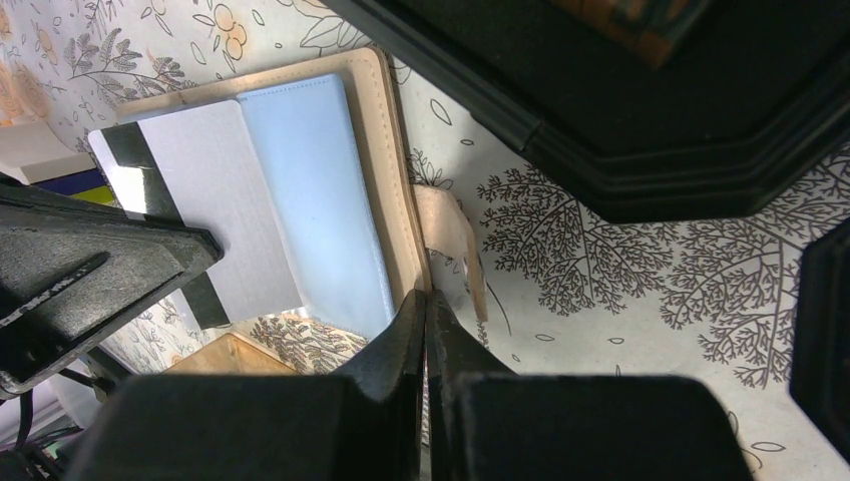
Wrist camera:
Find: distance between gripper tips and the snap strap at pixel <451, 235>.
about 2.7 centimetres

